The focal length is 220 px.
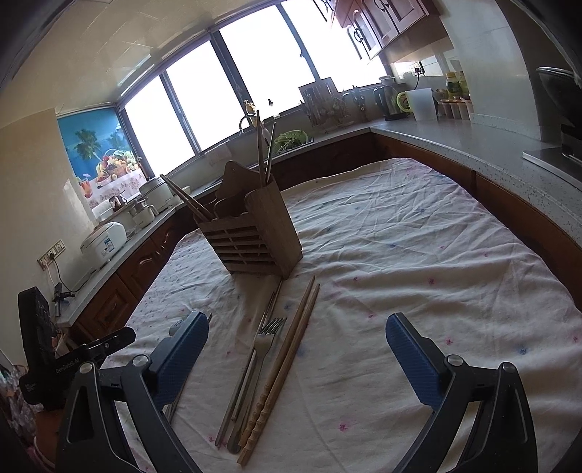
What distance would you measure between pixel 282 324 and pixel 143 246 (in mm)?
1257

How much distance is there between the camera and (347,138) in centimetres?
115.6

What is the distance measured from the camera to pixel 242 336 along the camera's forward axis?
0.888ft

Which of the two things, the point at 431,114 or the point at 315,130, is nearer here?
the point at 431,114

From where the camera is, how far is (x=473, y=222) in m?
0.253

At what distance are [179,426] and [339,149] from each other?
1348 millimetres

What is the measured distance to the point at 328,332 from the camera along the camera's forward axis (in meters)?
0.229

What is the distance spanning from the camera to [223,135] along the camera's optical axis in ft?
6.149

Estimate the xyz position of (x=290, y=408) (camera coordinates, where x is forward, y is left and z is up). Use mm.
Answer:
(169, 5, -146)

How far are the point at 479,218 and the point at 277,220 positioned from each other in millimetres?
311

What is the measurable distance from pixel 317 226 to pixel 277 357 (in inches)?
10.62

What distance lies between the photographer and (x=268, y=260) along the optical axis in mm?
333

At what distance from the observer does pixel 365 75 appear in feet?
4.723

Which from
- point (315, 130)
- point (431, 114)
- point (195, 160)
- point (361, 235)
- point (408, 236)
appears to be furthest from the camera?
point (195, 160)

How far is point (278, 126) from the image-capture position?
5.343 feet

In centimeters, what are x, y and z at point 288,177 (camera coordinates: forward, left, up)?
(131.4, 4.5, 44.2)

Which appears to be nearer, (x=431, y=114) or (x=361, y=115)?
(x=431, y=114)
